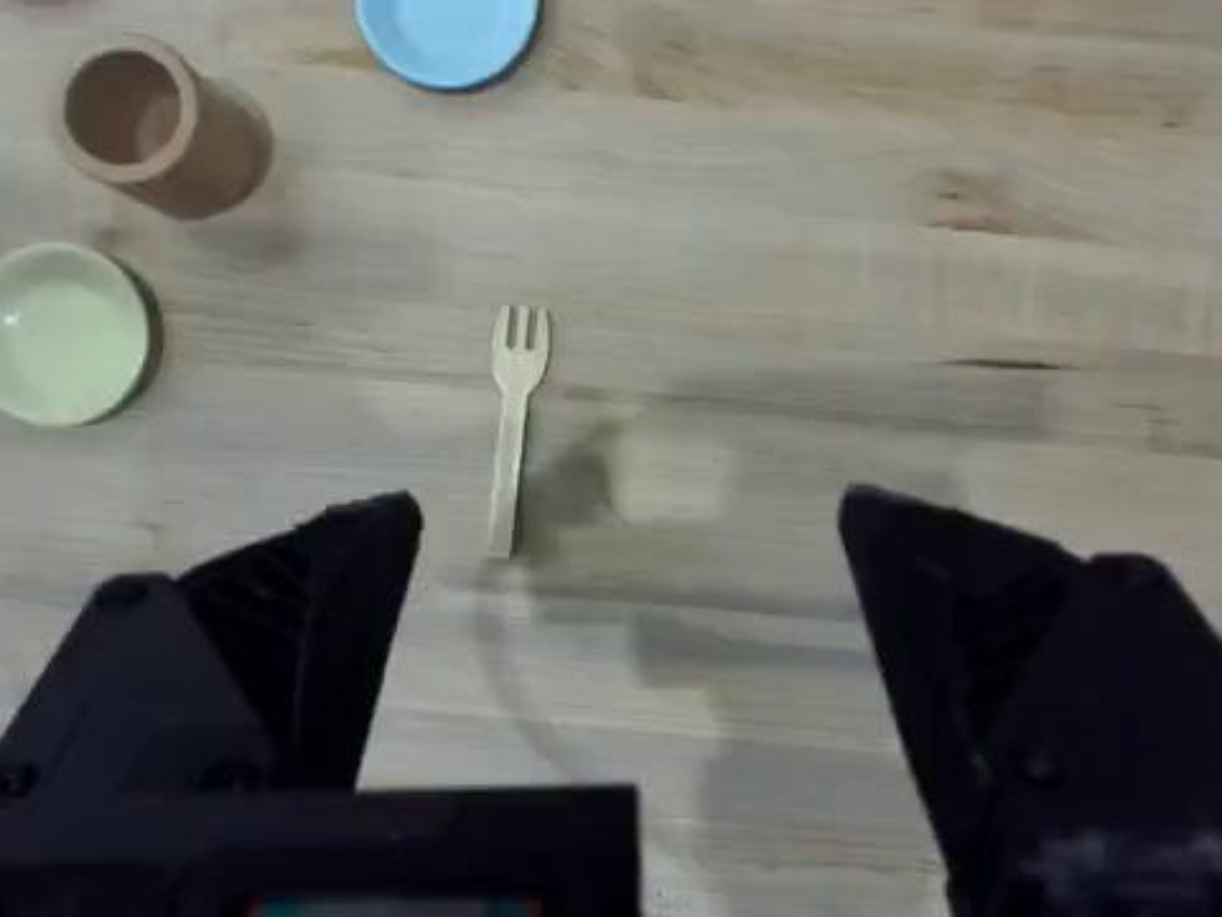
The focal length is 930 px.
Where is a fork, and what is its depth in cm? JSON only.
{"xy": [523, 322], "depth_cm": 41.1}
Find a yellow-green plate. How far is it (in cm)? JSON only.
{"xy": [59, 332], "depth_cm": 41.0}
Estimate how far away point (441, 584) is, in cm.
41.4
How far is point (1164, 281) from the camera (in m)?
0.415
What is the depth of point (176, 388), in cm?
41.4
